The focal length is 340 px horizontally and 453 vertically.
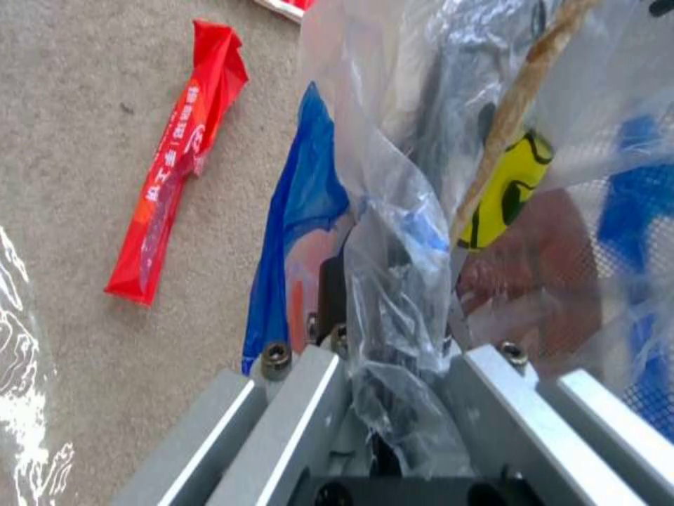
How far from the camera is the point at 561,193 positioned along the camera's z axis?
197 millimetres

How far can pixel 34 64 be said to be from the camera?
0.32 metres

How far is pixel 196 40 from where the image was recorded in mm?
361

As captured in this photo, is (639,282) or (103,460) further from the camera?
(103,460)

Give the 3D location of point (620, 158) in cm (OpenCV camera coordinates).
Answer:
(14.9, -3.7, 17.8)

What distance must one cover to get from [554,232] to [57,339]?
15.55 inches

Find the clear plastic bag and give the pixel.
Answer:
(393, 281)

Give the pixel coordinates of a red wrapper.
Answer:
[171,172]

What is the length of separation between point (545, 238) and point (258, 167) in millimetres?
314

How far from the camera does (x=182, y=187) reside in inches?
14.13

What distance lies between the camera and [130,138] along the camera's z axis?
0.35 metres

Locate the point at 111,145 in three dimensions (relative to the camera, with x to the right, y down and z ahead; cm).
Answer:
(-22.4, -8.0, 33.8)

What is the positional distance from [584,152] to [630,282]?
60 millimetres

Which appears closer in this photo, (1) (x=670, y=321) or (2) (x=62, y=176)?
(1) (x=670, y=321)

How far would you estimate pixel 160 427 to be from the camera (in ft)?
1.10

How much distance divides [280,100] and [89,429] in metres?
0.34

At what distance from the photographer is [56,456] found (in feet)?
0.96

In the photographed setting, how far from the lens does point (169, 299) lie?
351 millimetres

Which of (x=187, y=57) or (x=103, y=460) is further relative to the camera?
(x=187, y=57)
